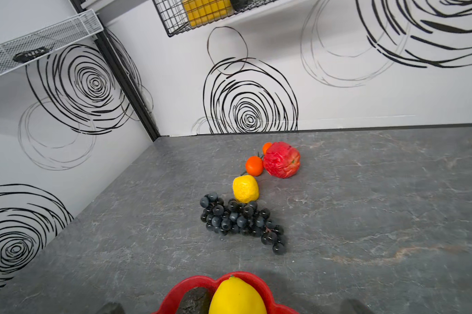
Someone says the red apple is nearer to the camera than the lemon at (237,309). Are they right?

no

Which direction, left or right, do you sweep the red apple to get it farther from the gripper, as the camera sees it?

right

